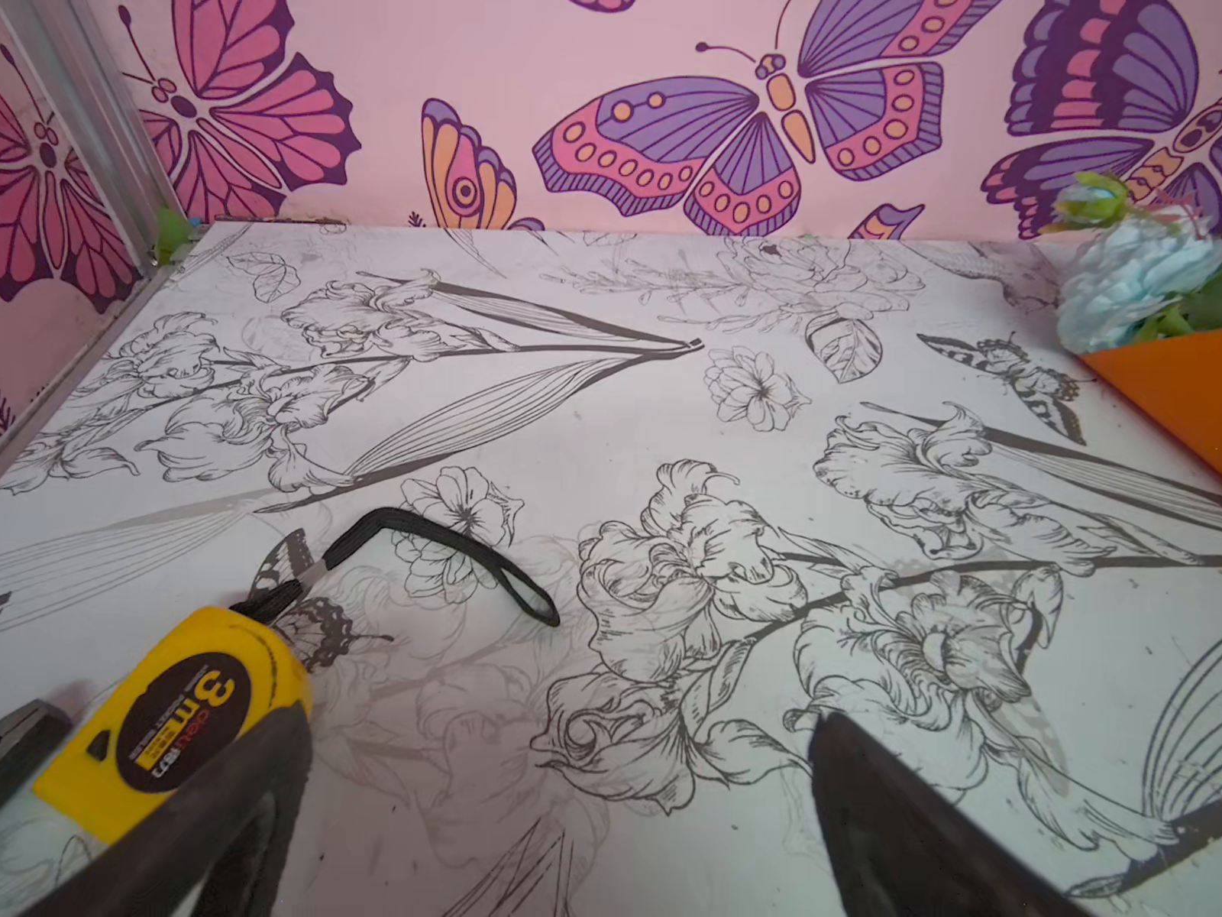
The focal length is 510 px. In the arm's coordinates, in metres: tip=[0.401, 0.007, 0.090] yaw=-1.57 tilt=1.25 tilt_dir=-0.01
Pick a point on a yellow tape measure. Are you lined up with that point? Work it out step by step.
Yellow tape measure: at (220, 670)
Spot straight below the gripper: (541, 840)
Error right in the picture ≈ -0.096 m
Error up in the picture ≈ 0.034 m
Picture right, in the arm's axes = (cos(yaw), sin(yaw)) = (cos(-1.57), sin(-1.57)) = (0.001, -1.000)
Picture up, in the arm's axes = (-sin(yaw), cos(yaw)) = (1.000, 0.001)
Move = error right × picture right + error up × picture up = -0.096 × (0.001, -1.000) + 0.034 × (1.000, 0.001) = (0.034, 0.096) m
Goal = tip + move = (0.401, 0.007) + (0.034, 0.096) = (0.435, 0.103) m
Length of the move = √(0.034² + 0.096²) = 0.102 m
Lined up (within 0.02 m)? 0.102 ≥ 0.02, so no
